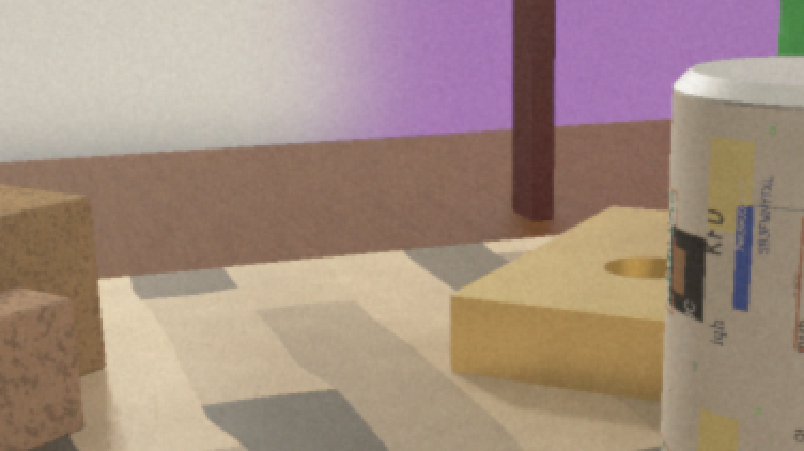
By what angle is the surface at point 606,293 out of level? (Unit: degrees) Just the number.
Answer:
0
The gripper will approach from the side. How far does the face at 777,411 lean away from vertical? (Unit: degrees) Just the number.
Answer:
0
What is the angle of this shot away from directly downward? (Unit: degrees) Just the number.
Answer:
78
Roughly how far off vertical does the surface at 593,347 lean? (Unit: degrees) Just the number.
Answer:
0
